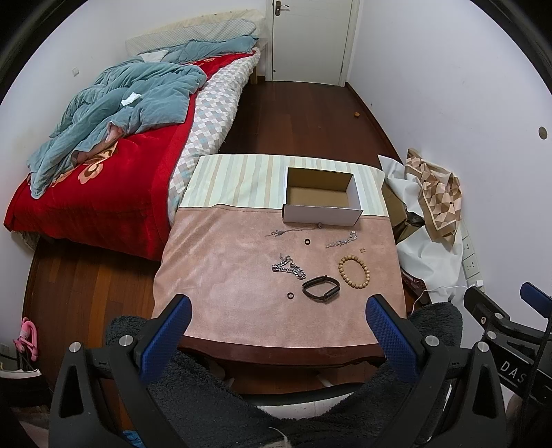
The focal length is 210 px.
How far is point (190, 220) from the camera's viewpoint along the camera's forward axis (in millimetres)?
509

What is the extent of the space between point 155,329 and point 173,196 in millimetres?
532

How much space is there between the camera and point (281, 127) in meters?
1.472

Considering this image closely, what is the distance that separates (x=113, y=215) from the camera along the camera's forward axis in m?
0.537

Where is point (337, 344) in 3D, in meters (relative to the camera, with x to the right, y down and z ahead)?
(0.121, 0.225, 0.376)

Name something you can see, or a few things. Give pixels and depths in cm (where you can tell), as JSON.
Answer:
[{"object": "pink-covered table", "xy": [221, 276], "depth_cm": 44.3}, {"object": "black band", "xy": [321, 288]}, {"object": "empty white cardboard box", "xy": [323, 203]}, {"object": "closed door", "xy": [311, 38]}, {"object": "wooden bead bracelet", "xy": [354, 271]}, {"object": "thick silver chain", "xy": [288, 268]}]

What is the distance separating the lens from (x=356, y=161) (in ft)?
4.301

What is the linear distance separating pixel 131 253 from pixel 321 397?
2.631 feet

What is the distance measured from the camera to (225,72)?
3.343 ft

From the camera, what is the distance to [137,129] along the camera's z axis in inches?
25.76

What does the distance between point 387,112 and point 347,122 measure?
378 mm

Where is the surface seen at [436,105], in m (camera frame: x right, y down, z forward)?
(0.868, -0.701, 0.742)

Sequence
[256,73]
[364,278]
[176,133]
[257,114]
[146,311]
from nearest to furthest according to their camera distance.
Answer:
[364,278] → [176,133] → [146,311] → [257,114] → [256,73]

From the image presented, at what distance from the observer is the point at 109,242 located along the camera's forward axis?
25.16 inches

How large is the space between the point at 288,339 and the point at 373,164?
4.341ft

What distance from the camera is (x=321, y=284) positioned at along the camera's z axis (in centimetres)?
44.2

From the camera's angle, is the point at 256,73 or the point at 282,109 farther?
the point at 256,73

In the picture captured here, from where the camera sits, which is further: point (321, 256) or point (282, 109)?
point (282, 109)
